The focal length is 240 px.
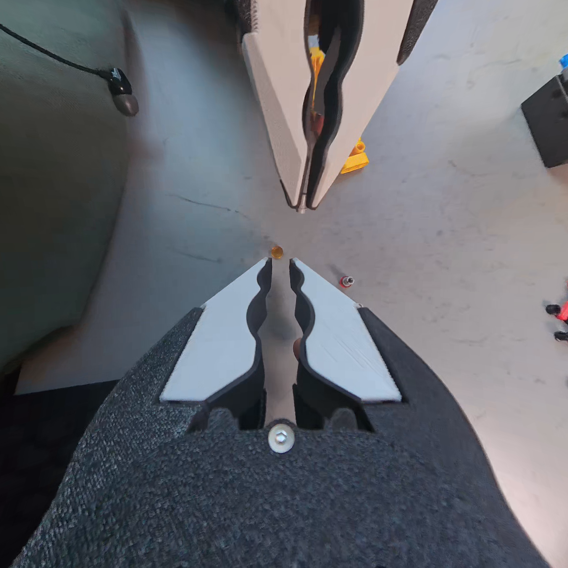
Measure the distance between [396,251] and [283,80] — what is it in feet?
0.410

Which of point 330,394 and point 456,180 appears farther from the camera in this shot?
point 456,180

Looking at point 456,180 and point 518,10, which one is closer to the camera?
point 456,180

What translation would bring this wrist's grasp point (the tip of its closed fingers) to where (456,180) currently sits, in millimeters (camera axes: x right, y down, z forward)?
(130, -64, 27)

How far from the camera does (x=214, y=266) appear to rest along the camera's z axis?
16.0cm

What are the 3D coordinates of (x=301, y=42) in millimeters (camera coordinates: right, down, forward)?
(6, -87, 86)

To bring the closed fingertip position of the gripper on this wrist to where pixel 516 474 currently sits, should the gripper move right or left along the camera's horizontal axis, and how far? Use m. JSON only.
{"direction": "right", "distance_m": 0.152}

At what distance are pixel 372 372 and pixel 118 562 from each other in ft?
0.209

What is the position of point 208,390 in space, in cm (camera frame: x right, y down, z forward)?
(-2.1, 2.9, 6.5)

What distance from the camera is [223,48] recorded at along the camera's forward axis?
0.179 meters

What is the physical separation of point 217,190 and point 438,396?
0.543 feet

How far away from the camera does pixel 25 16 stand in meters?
0.116

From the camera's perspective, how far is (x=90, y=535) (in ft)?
0.129

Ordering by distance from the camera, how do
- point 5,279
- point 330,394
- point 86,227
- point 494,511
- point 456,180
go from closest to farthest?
point 494,511 < point 330,394 < point 5,279 < point 86,227 < point 456,180

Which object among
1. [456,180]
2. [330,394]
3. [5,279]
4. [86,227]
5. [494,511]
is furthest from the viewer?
[456,180]

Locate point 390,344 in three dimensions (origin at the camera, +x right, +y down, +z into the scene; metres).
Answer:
(0.035, 0.020, 0.079)

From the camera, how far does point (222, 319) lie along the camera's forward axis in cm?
8.9

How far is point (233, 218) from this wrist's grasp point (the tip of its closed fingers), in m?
0.048

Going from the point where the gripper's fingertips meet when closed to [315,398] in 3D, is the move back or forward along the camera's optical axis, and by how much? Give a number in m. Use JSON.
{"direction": "back", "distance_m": 0.079}

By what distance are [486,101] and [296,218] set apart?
182 mm

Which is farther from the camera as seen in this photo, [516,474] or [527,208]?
[527,208]

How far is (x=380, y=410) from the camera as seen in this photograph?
6.1cm

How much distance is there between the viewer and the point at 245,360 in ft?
0.240

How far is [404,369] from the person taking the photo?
71 millimetres

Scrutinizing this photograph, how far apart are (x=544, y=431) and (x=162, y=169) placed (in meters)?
0.316

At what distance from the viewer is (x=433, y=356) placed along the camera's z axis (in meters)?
0.163

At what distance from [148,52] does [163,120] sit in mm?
55
